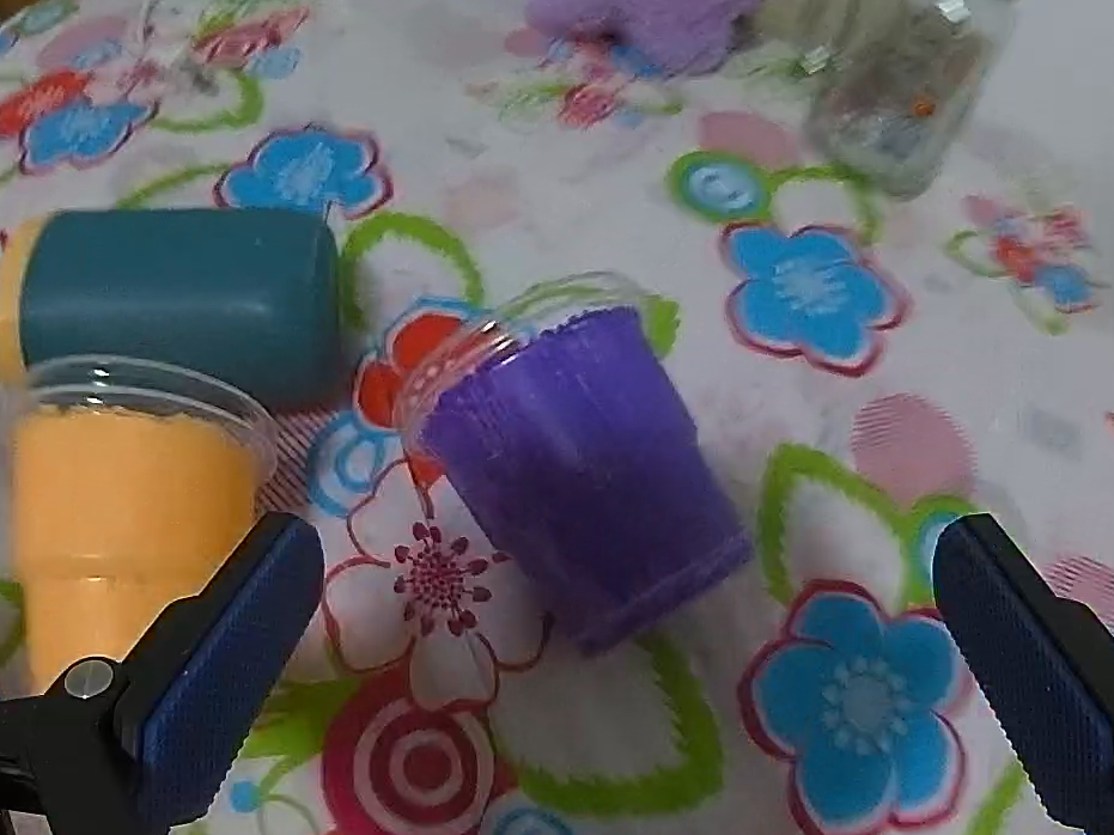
how far apart the purple cup near [586, 462] and the orange cup near [126, 498]
Measure in centimeters. Roughly is fine. -> approx. 10 cm
Out of the orange cup near [126, 498] and the purple cup near [586, 462], which is closer in? -> the orange cup
gripper aperture needed for the purple cup near [586, 462], in centimeters? Roughly is fine. -> approx. 6 cm
